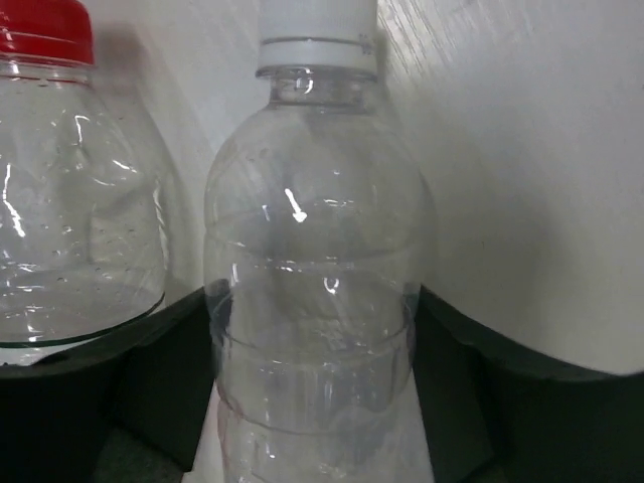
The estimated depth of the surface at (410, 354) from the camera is 13 centimetres.
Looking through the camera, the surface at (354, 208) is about 12 centimetres away.
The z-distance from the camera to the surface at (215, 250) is 13 centimetres.
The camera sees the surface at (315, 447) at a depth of 13 centimetres.
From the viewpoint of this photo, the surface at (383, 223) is 12 centimetres away.
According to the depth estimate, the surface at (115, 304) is 13 centimetres from the camera.
